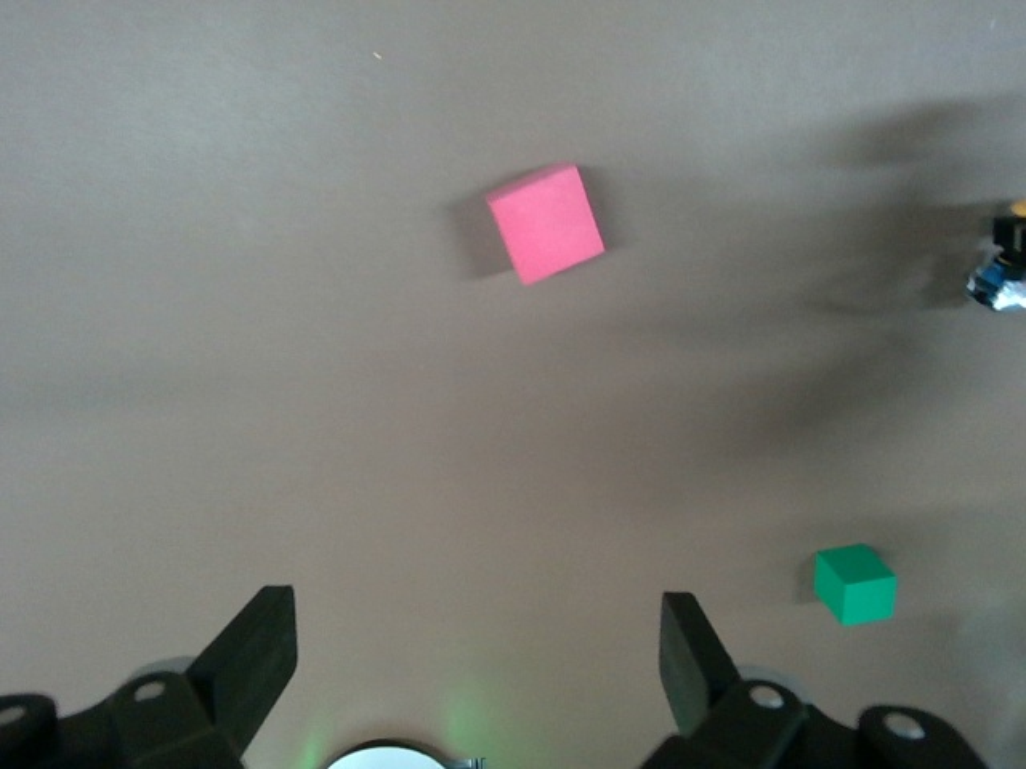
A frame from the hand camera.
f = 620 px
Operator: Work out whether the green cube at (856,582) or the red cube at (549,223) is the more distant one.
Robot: The green cube, by depth.
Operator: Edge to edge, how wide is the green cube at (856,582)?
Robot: Around 74 mm across.
